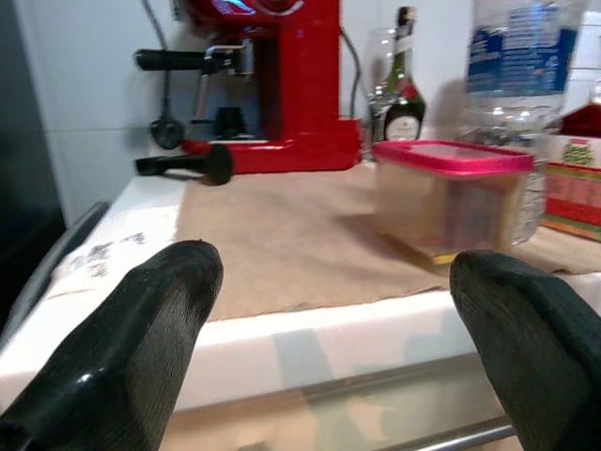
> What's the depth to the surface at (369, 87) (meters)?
About 0.640 m.
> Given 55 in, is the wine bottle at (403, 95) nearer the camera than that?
Yes
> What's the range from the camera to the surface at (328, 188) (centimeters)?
Around 42.9 cm.
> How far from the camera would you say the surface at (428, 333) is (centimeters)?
Roughly 19.8 cm.
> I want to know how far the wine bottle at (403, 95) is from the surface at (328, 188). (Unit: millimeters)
roughly 295 mm
